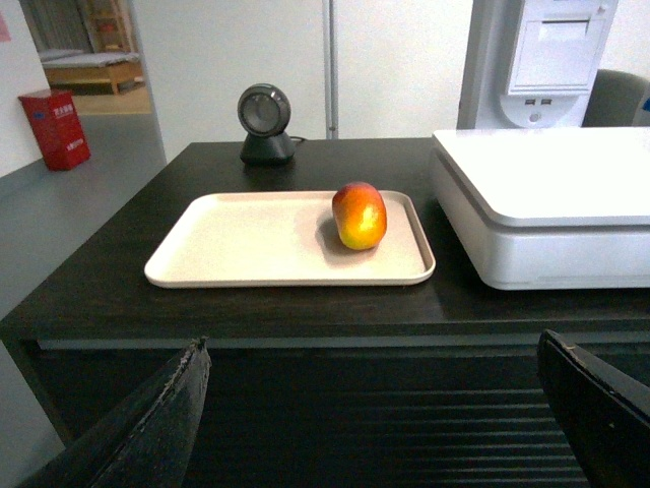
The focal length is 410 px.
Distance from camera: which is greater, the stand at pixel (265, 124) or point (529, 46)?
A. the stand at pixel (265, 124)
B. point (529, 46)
A
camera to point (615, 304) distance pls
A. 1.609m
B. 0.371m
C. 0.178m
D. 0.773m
B
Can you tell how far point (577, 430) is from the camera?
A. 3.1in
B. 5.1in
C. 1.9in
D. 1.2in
A
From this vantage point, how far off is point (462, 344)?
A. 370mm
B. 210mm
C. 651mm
A
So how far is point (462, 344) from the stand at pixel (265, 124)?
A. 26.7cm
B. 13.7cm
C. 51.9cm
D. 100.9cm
C
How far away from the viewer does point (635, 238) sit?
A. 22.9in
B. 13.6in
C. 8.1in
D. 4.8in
B
